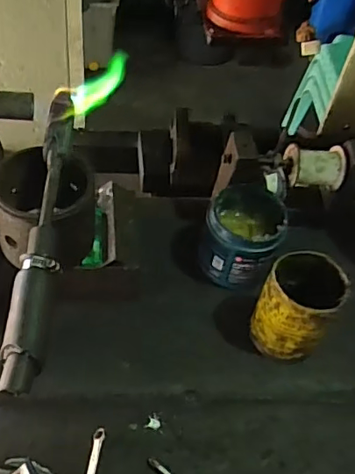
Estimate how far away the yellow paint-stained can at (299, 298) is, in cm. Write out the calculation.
Endpoints: (324, 253), (274, 358)
True size: about 12.7 cm
Size in pixels = sqrt((324 - 274)^2 + (358 - 253)^2) = 116 px
Focal length: about 520 px
Depth = focal length * true size / size in pixels = 520 * 12.7 / 116 = 56.9 cm
